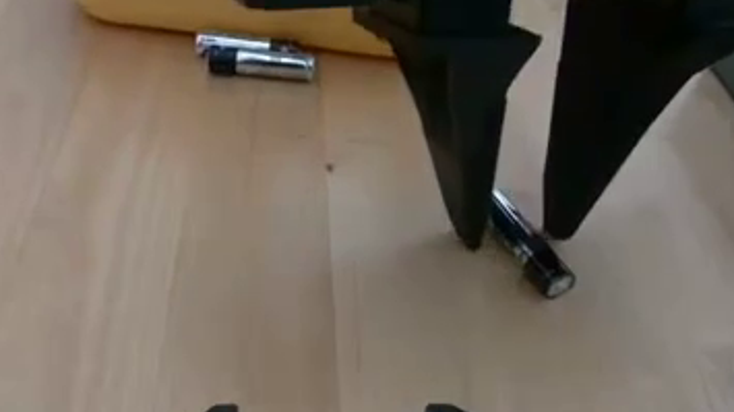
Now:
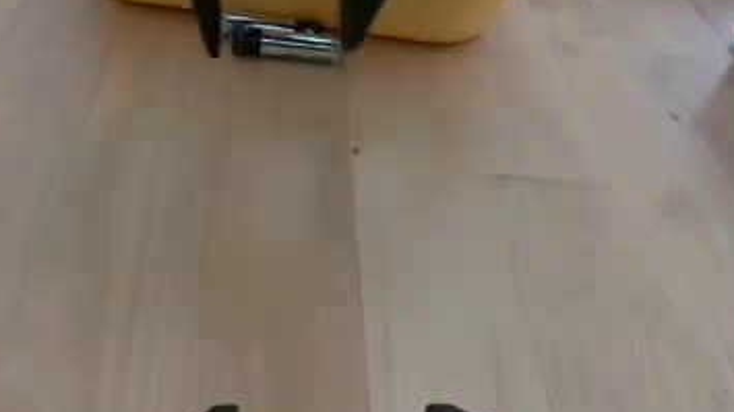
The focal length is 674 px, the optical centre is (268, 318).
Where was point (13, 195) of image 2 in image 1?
out of view
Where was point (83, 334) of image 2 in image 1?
[57, 353]
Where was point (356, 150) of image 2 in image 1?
[331, 166]
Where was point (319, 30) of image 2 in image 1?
[294, 48]
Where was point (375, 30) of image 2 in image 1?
[351, 47]
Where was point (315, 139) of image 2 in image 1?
[290, 157]
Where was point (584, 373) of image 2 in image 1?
[553, 386]
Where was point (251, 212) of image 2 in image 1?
[225, 229]
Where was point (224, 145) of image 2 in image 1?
[200, 164]
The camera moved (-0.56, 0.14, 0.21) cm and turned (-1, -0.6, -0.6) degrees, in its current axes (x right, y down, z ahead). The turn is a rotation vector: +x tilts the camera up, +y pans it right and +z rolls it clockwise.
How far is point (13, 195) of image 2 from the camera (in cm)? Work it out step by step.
Same point in image 1: out of view, so can't triangulate
Depth ~ 20.5 cm
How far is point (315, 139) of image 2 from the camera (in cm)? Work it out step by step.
Same point in image 1: (290, 157)
Lens distortion: small
Corrected for the turn = (290, 157) rotated by (1, 0.6, 0.6) degrees = (299, 145)
Disparity in x = 299 - 315 = -16 px
Pixels from centre = 299 - 268 = 31 px
Depth = (focal length * move right - pixels from centre * move ahead) / disparity = (674 * (-0.56) - 31 * 0.21) / (-16) = (-377.44 - 6.51) / (-16) = -383.95 / (-16) = 24.0 cm
